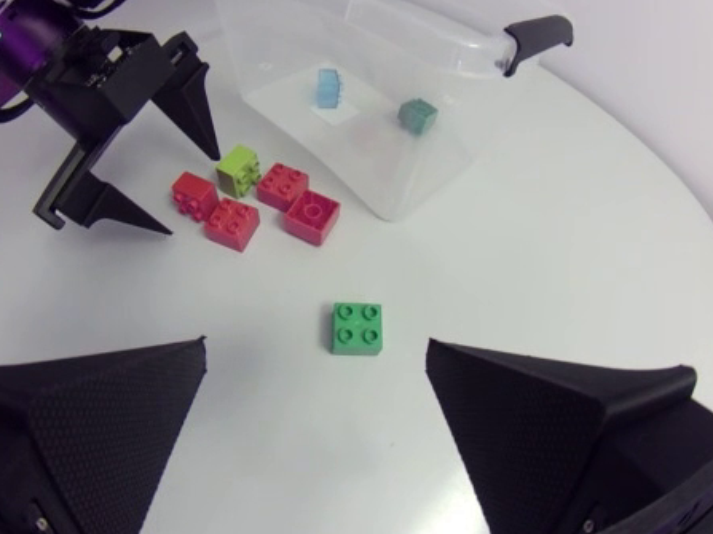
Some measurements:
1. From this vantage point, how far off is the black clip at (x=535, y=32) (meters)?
0.149m
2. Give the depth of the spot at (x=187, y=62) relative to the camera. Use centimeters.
20.5cm
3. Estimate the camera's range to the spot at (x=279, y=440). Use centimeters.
21.1cm
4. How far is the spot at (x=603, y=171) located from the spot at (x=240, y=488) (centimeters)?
51.3cm
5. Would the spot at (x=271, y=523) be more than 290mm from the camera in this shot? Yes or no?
No
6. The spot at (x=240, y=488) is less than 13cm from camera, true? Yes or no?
No
